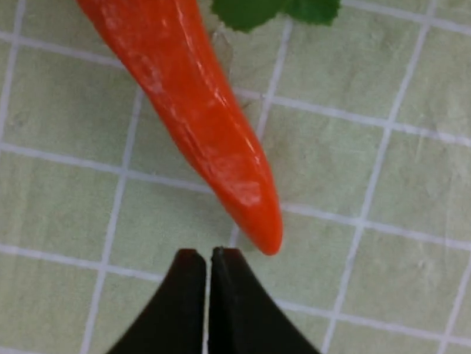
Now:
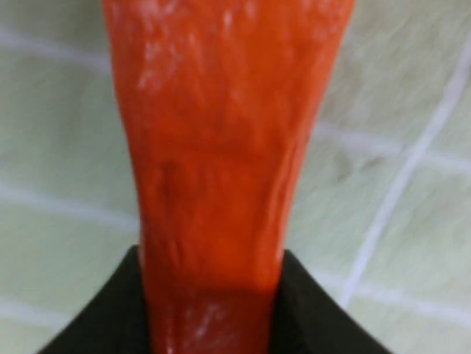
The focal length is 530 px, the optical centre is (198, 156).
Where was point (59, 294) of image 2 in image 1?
[44, 234]
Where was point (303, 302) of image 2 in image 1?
on the gripper
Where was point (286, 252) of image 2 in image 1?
on the gripper
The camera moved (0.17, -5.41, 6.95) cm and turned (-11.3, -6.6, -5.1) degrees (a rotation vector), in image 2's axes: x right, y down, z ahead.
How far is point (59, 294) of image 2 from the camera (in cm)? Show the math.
Same point in image 1: (44, 234)
Lens distortion: small
Corrected for the turn = (44, 234) rotated by (11.3, 6.6, 5.1) degrees = (108, 117)
Disparity in y = 117 - 294 = -177 px
Pixels from centre = 117 - 156 = -39 px
Depth = (focal length · move down - pixels from centre · move ahead) / disparity = (530 · (-5.41) - (-39) · 6.95) / (-177) = (-2867.3 - (-271.05)) / (-177) = -2596.25 / (-177) = 14.7 cm
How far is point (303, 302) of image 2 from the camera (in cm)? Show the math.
Same point in image 1: it moves with the camera, so can't triangulate
Depth ≈ 9.0 cm
